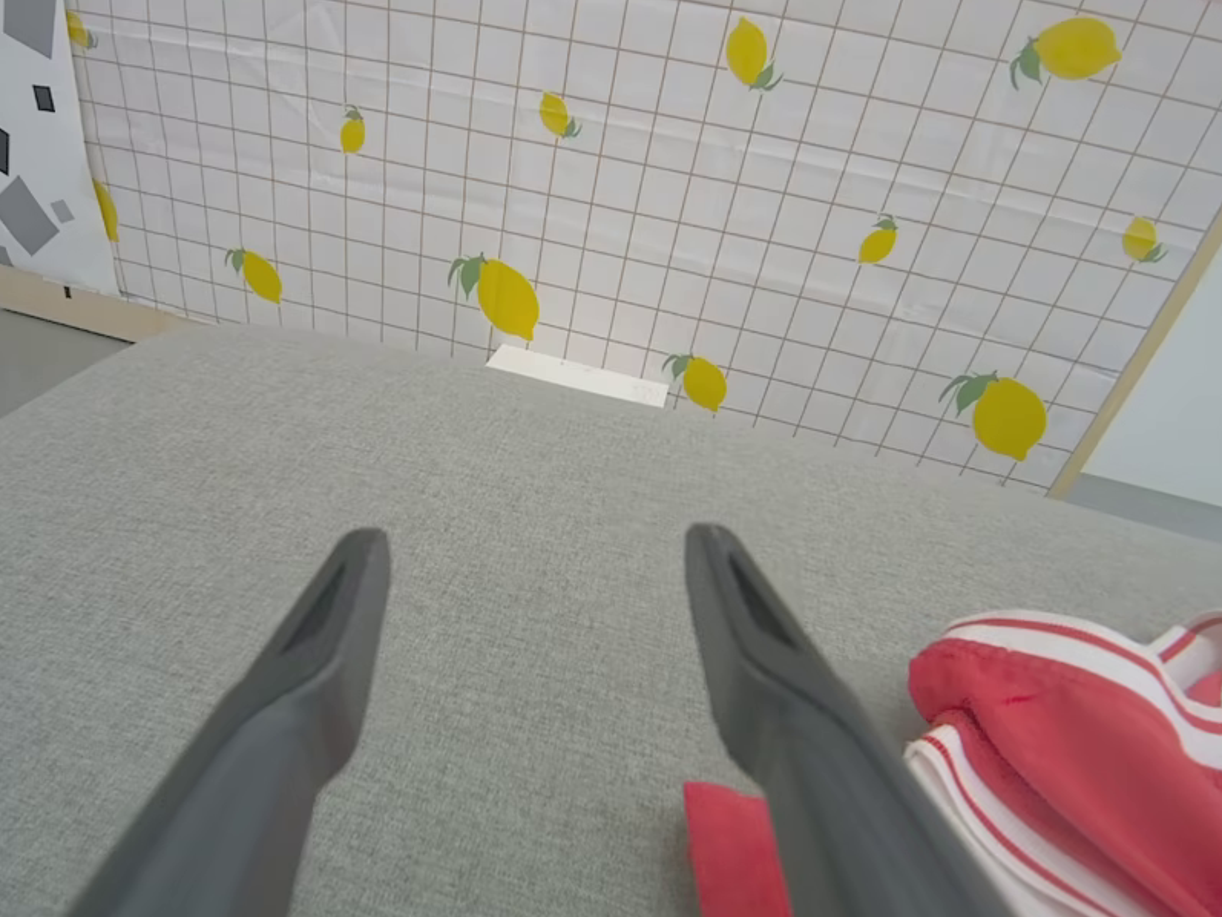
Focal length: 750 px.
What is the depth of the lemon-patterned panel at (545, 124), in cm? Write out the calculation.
True size ≈ 120.3 cm
Edges: (87, 31), (1190, 257)
Size in the image = √((1190 − 87)² + (257 − 31)²) = 1126 px
Distance from the camera = focal length × true size ÷ size in the image = 750 × 120.3 ÷ 1126 = 80.1 cm
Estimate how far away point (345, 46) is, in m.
0.794
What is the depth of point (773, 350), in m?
0.851
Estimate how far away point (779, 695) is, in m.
0.076
